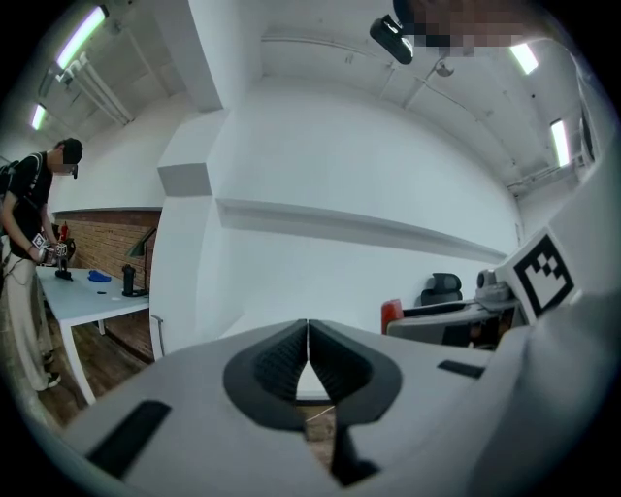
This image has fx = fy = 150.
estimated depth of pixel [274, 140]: 878 millimeters
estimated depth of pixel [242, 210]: 954 millimeters
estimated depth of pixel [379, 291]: 1003 millimeters
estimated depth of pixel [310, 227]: 998 millimeters
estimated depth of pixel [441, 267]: 1112 millimeters
